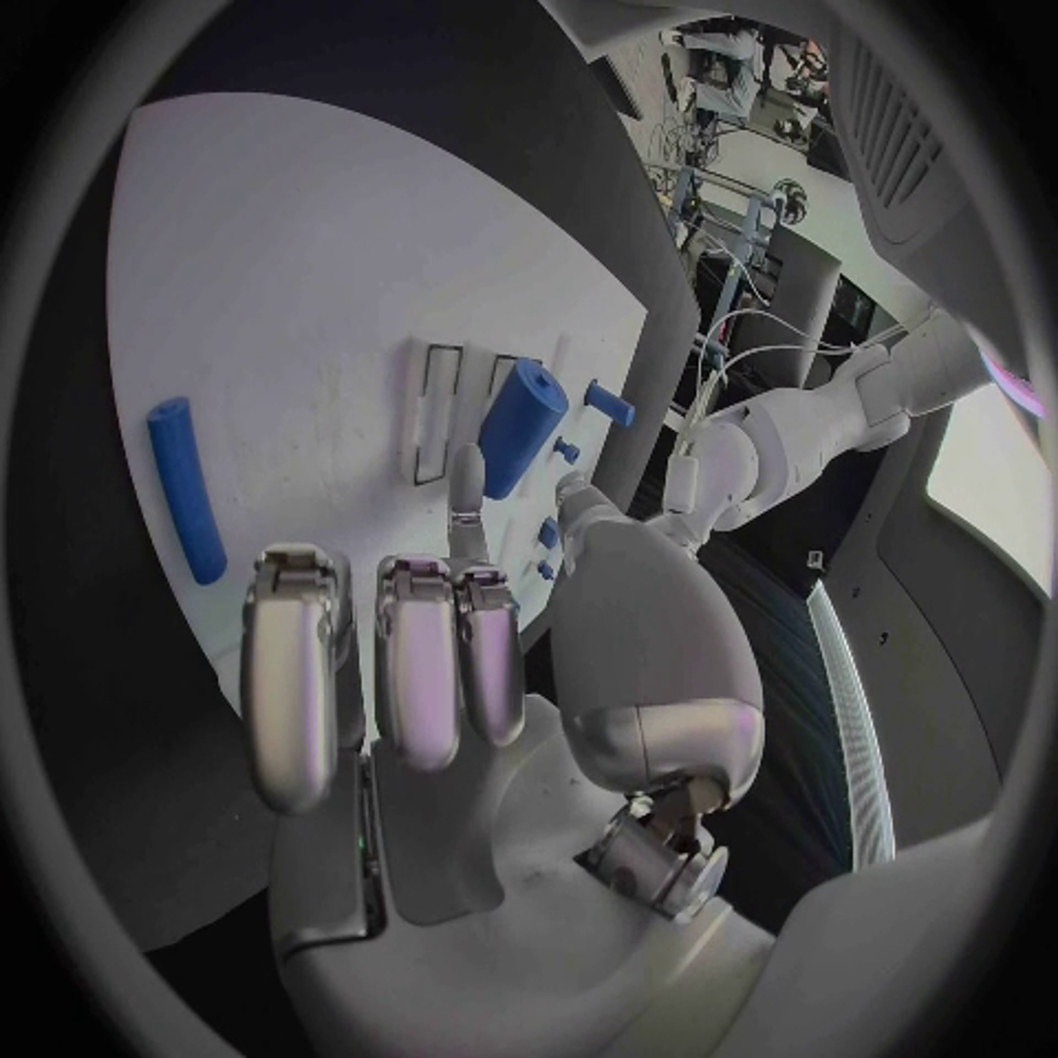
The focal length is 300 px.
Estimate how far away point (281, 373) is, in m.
0.078
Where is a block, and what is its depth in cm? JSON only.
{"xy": [519, 426], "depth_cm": 14.7}
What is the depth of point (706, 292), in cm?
147.9
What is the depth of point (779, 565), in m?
2.214
